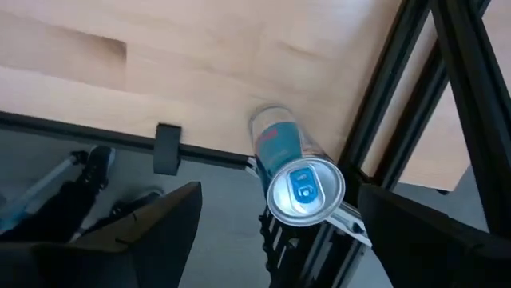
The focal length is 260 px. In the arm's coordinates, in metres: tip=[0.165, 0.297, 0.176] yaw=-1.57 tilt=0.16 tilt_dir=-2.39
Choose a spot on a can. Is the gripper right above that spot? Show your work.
Can: at (300, 175)
Spot straight below the gripper: (247, 83)
Error right in the image ≈ 0.023 m
Error up in the image ≈ -0.026 m
Image right, in the arm's axes = (cos(yaw), sin(yaw)) = (cos(-1.57), sin(-1.57)) = (0.001, -1.000)
Image up, in the arm's axes = (-sin(yaw), cos(yaw)) = (1.000, 0.001)
Move = error right × image right + error up × image up = 0.023 × (0.001, -1.000) + (-0.026) × (1.000, 0.001) = (-0.026, -0.023) m
Goal = tip + move = (0.165, 0.297) + (-0.026, -0.023) = (0.139, 0.274) m
Distance to move = √((-0.026)² + (-0.023)²) = 0.035 m
Lined up (within 0.02 m)? 0.035 ≥ 0.02, so no
